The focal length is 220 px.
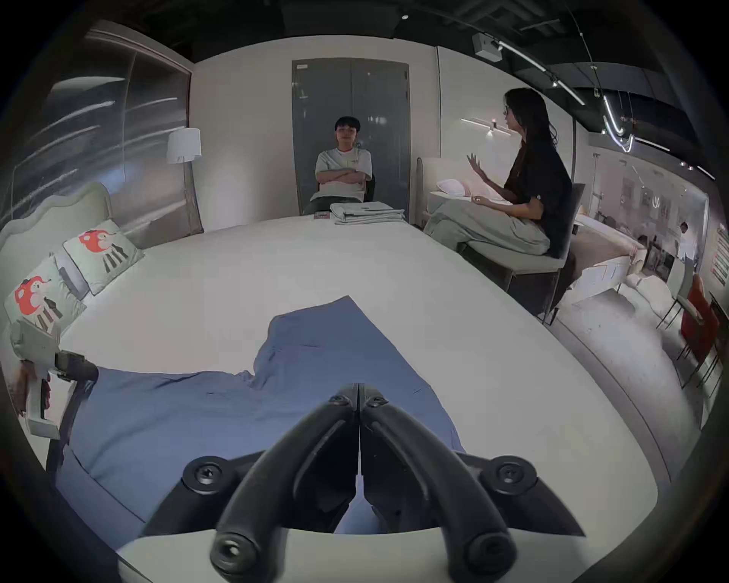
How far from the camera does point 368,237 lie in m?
0.694

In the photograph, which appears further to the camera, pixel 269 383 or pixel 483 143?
pixel 483 143

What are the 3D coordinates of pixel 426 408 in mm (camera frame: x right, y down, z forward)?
(65, 122, 200)

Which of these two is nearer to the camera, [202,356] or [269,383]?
[269,383]

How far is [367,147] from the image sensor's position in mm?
2247

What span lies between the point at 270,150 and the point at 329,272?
2479 millimetres

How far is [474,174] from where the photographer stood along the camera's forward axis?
239.5cm

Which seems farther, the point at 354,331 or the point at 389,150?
the point at 389,150

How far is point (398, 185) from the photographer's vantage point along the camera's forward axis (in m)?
2.566

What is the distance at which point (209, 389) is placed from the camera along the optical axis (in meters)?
0.205

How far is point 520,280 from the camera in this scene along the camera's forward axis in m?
0.820

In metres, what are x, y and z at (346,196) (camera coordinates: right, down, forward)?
(-0.126, -0.681, 1.433)

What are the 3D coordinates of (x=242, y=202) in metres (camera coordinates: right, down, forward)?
(-1.513, -1.124, 2.248)

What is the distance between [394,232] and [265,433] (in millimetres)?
702

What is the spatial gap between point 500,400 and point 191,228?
300.8 centimetres

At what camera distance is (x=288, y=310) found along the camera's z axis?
1.166ft

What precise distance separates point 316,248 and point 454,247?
725 millimetres

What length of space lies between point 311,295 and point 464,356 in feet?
0.918

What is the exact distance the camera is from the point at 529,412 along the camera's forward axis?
0.176 m

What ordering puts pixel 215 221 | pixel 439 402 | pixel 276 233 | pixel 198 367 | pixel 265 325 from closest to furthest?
pixel 439 402
pixel 198 367
pixel 265 325
pixel 276 233
pixel 215 221

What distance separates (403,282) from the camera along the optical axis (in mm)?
429

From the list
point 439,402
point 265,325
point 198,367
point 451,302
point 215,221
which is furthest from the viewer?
point 215,221

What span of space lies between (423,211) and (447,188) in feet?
1.489
